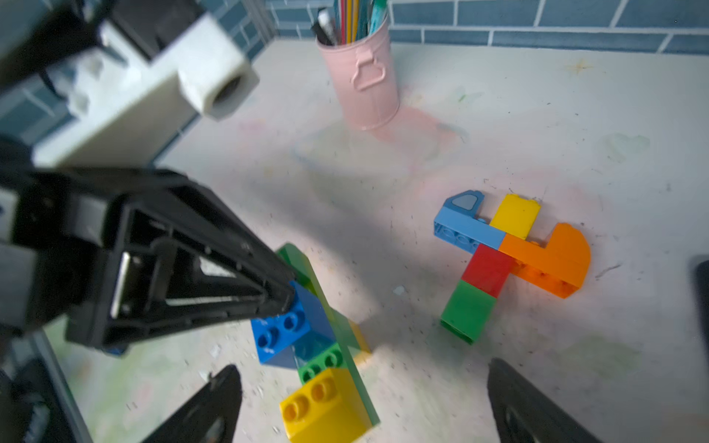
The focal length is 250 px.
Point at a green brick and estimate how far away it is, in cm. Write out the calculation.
Pixel: (469, 308)
Endpoints: (455, 334), (479, 289)
Span in pixels = √((479 - 455)² + (334 - 289)²) = 51 px
Real span ≈ 4.2 cm
Depth = focal length × real span / span in pixels = 250 × 4.2 / 51 = 20.6 cm
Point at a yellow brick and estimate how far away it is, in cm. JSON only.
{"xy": [323, 412], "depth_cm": 11.6}
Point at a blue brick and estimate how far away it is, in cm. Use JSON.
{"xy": [427, 17], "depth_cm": 45.8}
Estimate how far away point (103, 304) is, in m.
0.099
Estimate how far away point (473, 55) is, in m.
0.416
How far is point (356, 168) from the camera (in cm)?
37.0
